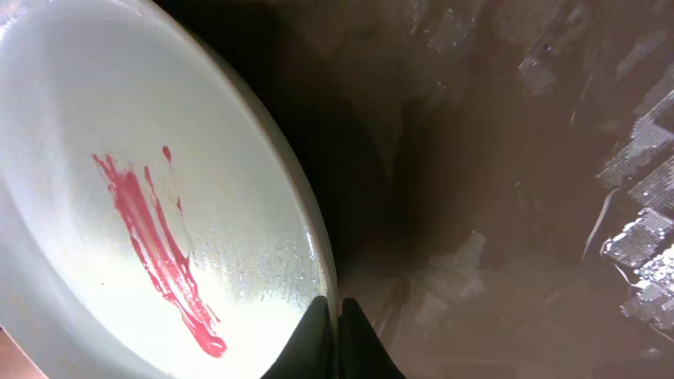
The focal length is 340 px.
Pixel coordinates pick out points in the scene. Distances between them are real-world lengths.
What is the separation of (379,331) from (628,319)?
0.219ft

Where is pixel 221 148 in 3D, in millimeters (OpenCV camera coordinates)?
(-33, -12, 101)

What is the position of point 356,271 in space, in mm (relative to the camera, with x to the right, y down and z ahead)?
(7, 26, 107)

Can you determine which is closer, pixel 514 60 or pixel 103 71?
pixel 514 60

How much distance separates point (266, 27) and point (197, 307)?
3.99 inches

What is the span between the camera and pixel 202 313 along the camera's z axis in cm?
12.8

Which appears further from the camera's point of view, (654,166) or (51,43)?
(51,43)

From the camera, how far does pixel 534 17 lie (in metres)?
0.068

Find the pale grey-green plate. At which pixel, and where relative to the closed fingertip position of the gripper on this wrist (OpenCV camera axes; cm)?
(126, 211), offset (-7.5, -2.7, 2.8)

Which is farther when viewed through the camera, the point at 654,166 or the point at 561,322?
the point at 561,322

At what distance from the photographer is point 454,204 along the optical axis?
90 mm

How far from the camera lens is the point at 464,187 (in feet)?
0.286

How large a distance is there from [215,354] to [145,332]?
0.036m

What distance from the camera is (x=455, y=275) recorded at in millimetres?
99

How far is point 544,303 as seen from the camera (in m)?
0.092

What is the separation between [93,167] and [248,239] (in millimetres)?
67

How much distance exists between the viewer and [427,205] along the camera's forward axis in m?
0.093

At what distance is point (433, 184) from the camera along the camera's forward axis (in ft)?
0.295
